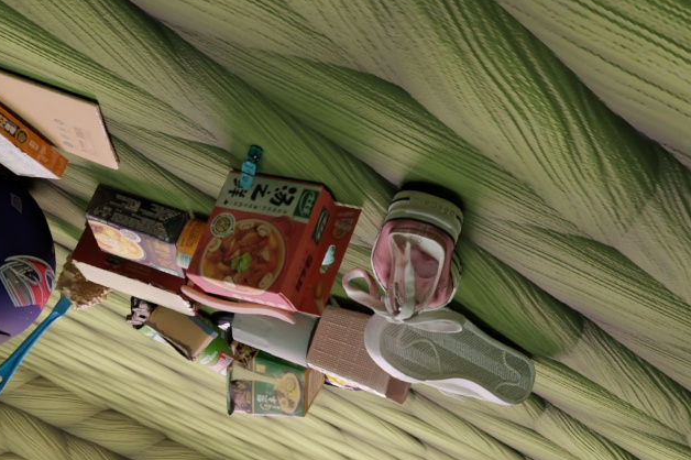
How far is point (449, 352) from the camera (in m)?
1.070
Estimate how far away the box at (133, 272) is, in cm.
129.5
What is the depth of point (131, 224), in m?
1.161
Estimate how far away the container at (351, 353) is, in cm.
121.4
